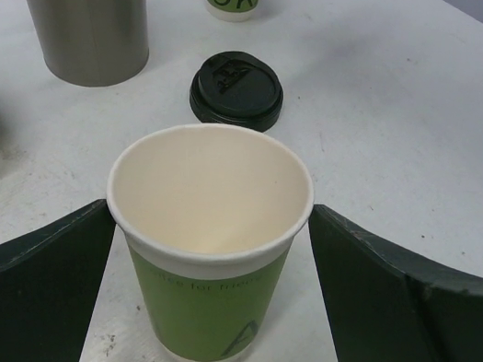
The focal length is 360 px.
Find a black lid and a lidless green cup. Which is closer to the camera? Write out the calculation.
Black lid: pixel (235, 90), depth ≈ 33.6 cm
Lidless green cup: pixel (211, 199), depth ≈ 17.6 cm
Depths: 17.6 < 33.6
Closer to the camera: lidless green cup
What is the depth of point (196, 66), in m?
0.385
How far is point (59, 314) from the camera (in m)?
0.103
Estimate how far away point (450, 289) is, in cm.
6.3
